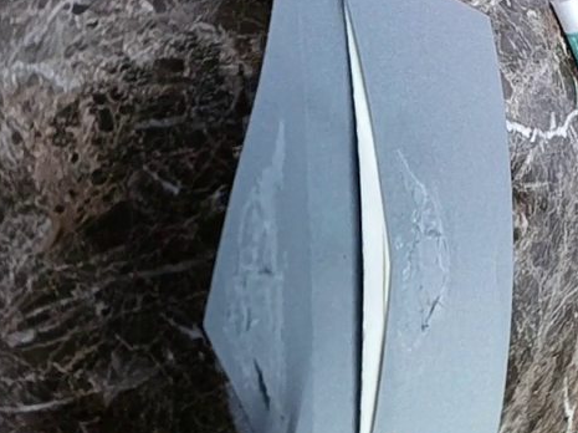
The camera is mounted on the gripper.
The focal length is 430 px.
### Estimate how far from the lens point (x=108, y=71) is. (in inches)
Around 3.7 in

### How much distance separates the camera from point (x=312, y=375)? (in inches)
Around 4.8 in

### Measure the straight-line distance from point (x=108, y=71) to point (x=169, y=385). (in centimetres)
Around 8.1 cm

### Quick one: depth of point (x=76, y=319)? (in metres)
Around 0.090 m

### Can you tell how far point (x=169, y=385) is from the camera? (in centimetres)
Around 10.1 cm

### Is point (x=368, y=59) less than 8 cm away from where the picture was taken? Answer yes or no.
No

